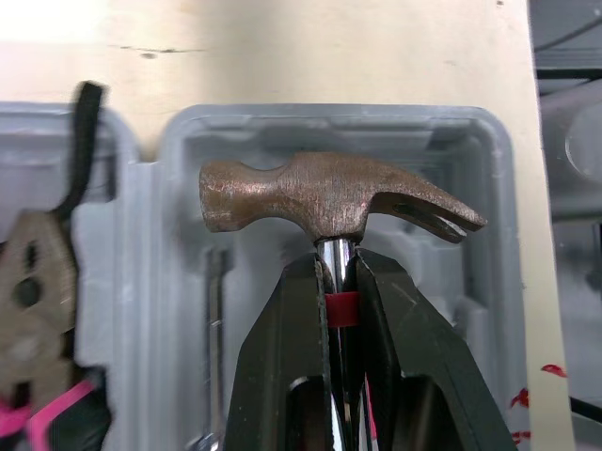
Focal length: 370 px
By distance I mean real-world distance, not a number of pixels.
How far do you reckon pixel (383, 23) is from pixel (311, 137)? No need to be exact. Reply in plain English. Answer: About 6 cm, straight-line.
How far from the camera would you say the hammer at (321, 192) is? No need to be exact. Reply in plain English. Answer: Its depth is about 10 cm.
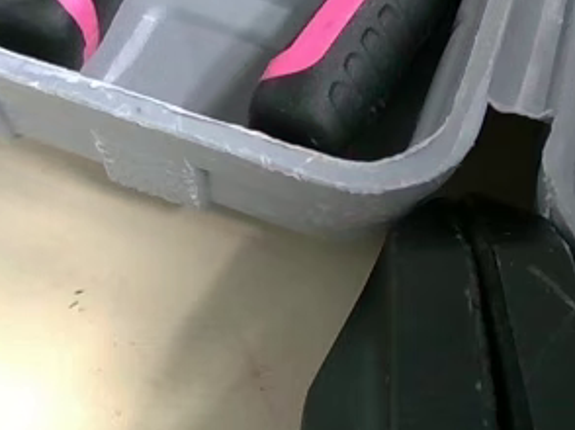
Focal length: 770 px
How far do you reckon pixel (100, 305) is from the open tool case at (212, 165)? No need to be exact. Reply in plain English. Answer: About 3 cm, straight-line.
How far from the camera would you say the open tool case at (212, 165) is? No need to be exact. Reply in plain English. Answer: Its depth is about 8 cm.
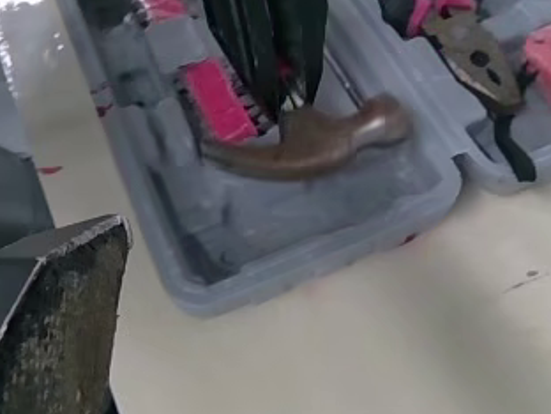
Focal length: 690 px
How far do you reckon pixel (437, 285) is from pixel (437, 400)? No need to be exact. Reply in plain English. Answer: About 4 cm, straight-line.
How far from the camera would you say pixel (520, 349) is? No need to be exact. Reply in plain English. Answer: Its depth is about 24 cm.
